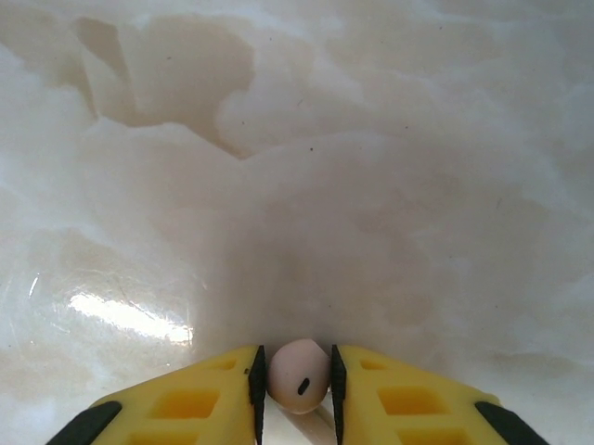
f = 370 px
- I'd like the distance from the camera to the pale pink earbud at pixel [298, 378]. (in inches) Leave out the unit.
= 3.5
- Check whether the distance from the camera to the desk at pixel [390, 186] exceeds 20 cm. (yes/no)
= No.
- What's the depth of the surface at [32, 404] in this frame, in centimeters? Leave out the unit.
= 9.6
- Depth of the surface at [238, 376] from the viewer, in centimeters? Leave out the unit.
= 7.3
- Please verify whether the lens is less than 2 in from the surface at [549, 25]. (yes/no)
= No.
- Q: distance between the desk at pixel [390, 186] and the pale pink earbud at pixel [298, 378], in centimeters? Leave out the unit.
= 5.1
